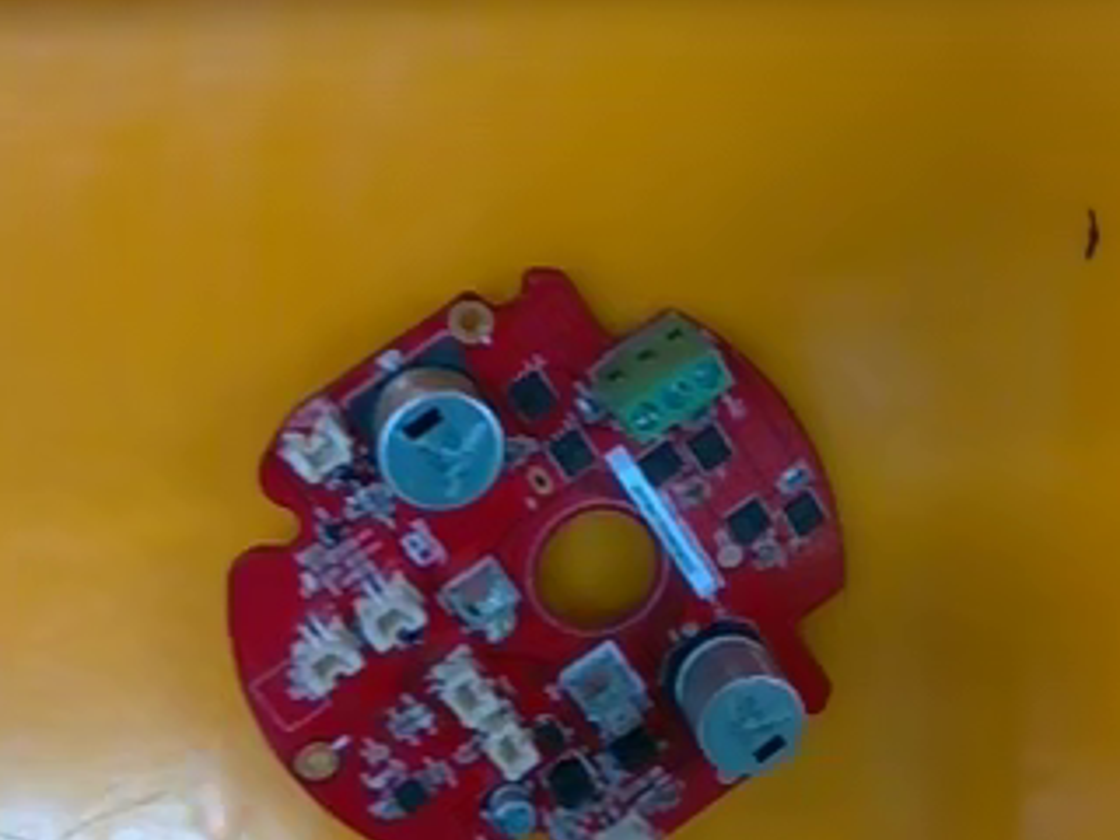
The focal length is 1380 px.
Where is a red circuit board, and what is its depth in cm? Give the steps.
Location: (764, 519)
Endpoints: (285, 760), (786, 406)
Apparent size = sqrt((786 - 285)**2 + (760 - 406)**2) = 613 px
True size ~ 9.0 cm
Depth = focal length * true size / apparent size = 1380 * 9.0 / 613 = 20.3 cm
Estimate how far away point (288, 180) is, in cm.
18.9
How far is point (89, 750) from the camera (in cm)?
21.5
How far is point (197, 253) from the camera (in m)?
0.191
